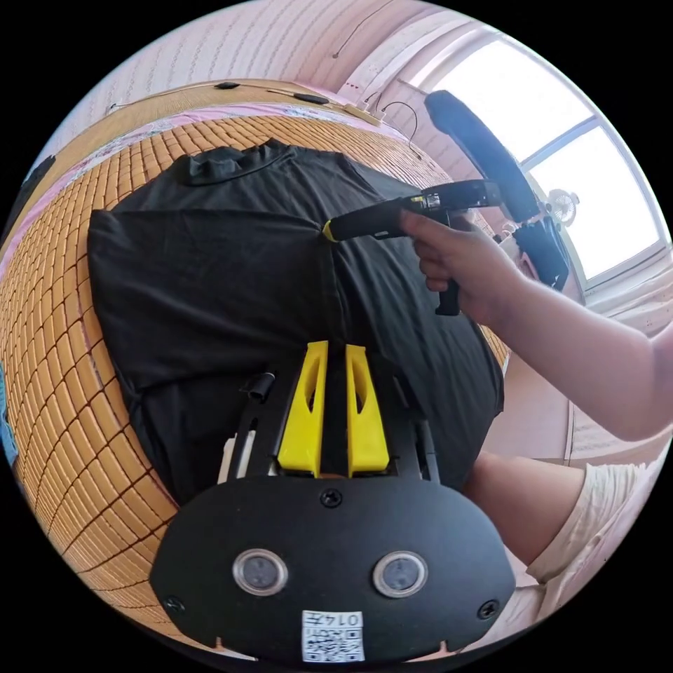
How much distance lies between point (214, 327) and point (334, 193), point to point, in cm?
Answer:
Straight line: 27.1 cm.
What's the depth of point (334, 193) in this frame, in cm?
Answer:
The camera is 26.4 cm from point (334, 193).
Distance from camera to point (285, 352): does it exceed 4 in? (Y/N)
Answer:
Y.
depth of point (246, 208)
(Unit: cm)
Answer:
About 19.4 cm from the camera.
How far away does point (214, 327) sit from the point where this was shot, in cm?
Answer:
That's 15.4 cm.
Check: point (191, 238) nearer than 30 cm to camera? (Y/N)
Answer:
Y.
